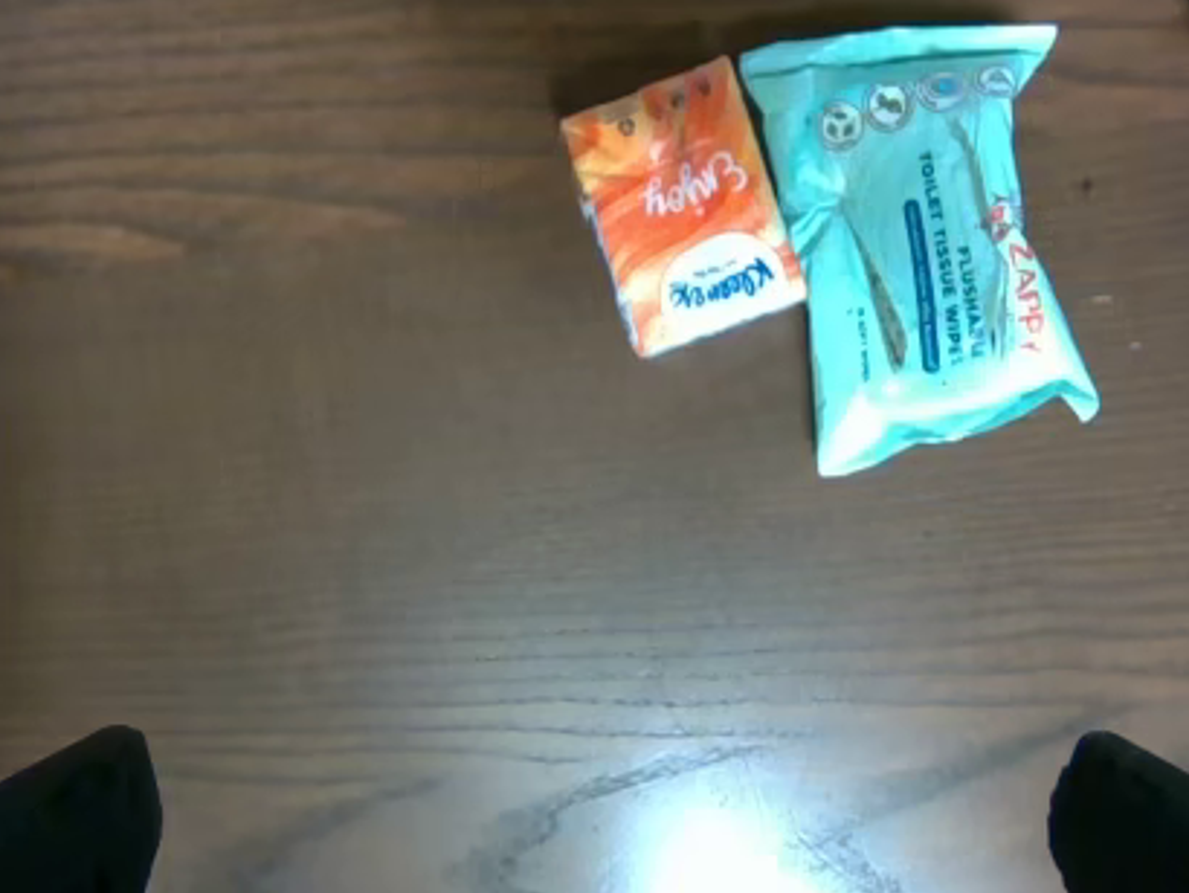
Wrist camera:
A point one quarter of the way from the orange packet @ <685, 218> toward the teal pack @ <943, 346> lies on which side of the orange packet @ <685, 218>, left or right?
Right
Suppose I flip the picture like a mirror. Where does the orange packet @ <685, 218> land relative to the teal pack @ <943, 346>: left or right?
Right
